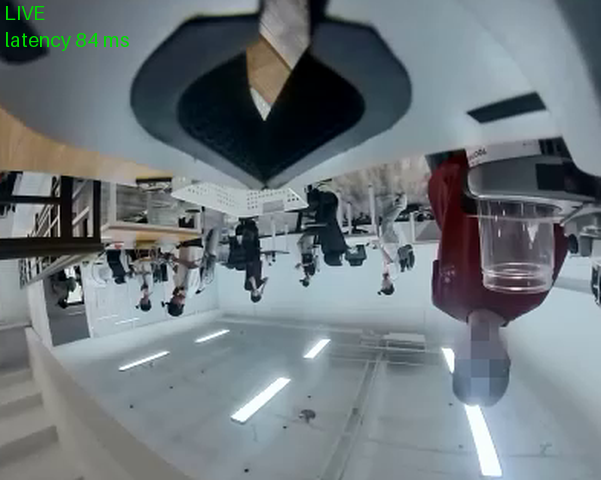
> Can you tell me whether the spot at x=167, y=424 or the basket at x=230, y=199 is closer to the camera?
basket at x=230, y=199
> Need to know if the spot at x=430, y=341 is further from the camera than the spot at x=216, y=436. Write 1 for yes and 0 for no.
1
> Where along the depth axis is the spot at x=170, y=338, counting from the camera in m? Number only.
5.00
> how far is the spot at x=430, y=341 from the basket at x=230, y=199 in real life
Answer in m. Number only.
5.94
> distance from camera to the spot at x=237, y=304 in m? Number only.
6.18
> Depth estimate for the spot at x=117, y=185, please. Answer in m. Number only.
2.26
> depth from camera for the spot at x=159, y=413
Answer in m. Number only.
2.75
